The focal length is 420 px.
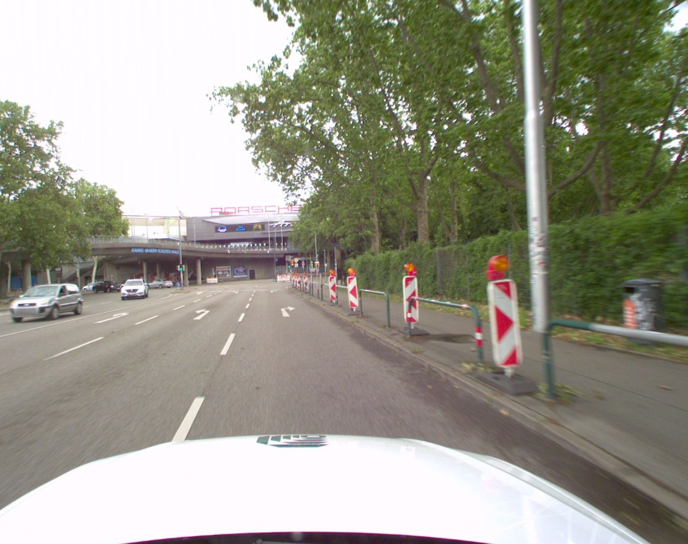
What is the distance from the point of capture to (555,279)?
10830 mm

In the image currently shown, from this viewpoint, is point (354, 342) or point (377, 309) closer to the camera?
point (354, 342)

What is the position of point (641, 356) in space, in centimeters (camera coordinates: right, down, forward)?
(410, 117, 665)

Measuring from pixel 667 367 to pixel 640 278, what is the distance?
1.80 metres

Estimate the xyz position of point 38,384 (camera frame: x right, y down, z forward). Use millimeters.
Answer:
(-4552, 1643, 5721)

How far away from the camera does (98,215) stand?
7134 centimetres

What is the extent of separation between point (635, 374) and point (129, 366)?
23.8 feet

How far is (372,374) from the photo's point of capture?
21.1 ft

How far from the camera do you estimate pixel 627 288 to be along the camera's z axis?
7.61m

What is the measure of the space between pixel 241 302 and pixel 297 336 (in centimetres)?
1475

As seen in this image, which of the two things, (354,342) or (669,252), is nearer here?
(669,252)

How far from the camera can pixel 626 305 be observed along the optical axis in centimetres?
741

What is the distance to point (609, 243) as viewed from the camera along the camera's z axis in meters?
9.14

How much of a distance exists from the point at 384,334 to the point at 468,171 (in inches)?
280

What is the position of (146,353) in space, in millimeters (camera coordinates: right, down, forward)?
(-4024, 1628, 8099)

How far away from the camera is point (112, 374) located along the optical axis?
6.32m

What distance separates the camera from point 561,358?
6550 millimetres

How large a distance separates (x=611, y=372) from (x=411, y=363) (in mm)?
2632

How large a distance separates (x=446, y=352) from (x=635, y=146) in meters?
9.20

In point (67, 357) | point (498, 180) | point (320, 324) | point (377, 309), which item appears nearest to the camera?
point (67, 357)

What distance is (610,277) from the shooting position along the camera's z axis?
9.10 m

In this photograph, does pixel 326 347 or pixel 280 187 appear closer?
pixel 326 347

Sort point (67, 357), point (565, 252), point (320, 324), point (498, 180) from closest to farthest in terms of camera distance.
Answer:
point (67, 357) → point (565, 252) → point (320, 324) → point (498, 180)
